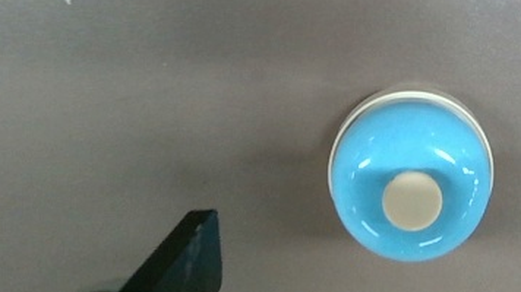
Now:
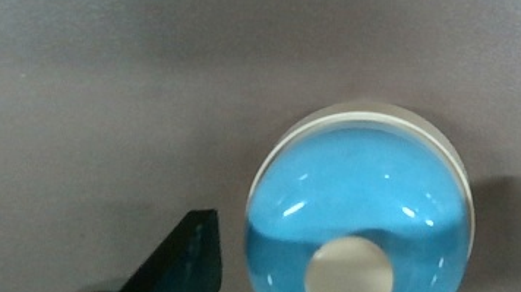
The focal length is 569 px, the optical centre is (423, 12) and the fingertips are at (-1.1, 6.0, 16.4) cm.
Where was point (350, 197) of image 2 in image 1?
[409, 148]
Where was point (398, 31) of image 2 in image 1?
[437, 34]
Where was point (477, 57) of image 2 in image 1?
[495, 54]
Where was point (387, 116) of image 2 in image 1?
[431, 94]
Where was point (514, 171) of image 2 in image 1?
out of view
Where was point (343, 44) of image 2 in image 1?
[397, 43]
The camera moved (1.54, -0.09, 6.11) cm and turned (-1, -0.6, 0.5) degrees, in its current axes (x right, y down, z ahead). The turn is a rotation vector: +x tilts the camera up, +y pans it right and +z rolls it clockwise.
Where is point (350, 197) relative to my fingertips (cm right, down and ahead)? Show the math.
Match in image 1: (409, 148)
Lens distortion: small
Without the rotation = (409, 148) rotated by (1, 0.6, -0.5) degrees = (416, 138)
Shift in x = 416 - 350 = 66 px
Pixels from centre = 416 - 423 = -7 px
Depth = (focal length · move right - pixels from centre · move ahead) / shift = (569 · 1.54 - (-7) · 6.11) / 66 = (876.26 - (-42.77)) / 66 = 919.03 / 66 = 13.9 cm
Right of the camera = (x - centre x) · depth / focal length = (350 - 423) · 13.9 / 569 = -1.8 cm
Down from the camera = (y - centre y) · depth / focal length = (197 - 12) · 13.9 / 569 = 4.5 cm
Offset = (right, down, depth) - fingertips = (-1.8, 4.5, 13.9) - (-1.1, 6.0, 16.4) = (-0.7, -1.5, -2.5) cm
Between the fingers? maybe
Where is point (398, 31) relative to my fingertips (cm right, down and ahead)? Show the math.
Match in image 1: (437, 34)
Lens distortion: small
Without the rotation = (437, 34) rotated by (1, 0.6, -0.5) degrees = (443, 24)
Shift in x = 443 - 398 = 45 px
Pixels from centre = 443 - 423 = 20 px
Depth = (focal length · move right - pixels from centre · move ahead) / shift = (569 · 1.54 - 20 · 6.11) / 45 = (876.26 - 122.2) / 45 = 754.06 / 45 = 16.8 cm
Right of the camera = (x - centre x) · depth / focal length = (398 - 423) · 16.8 / 569 = -0.7 cm
Down from the camera = (y - centre y) · depth / focal length = (31 - 12) · 16.8 / 569 = 0.6 cm
Offset = (right, down, depth) - fingertips = (-0.7, 0.6, 16.8) - (-1.1, 6.0, 16.4) = (0.4, -5.4, 0.4) cm
Between the fingers? no
